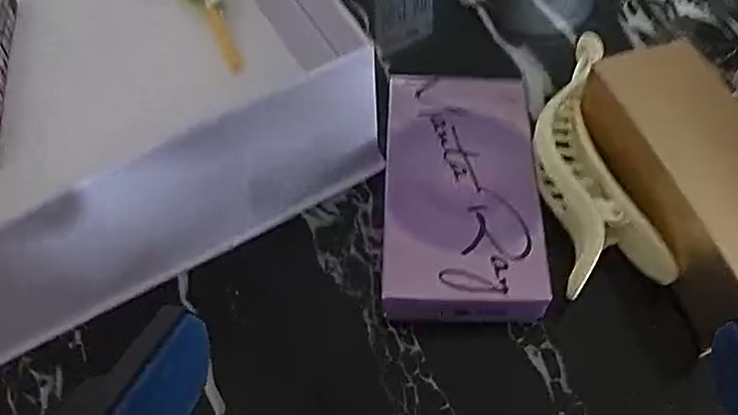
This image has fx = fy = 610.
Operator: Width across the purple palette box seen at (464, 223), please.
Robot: 0.05 m.
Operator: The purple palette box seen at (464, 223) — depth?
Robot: 0.19 m.
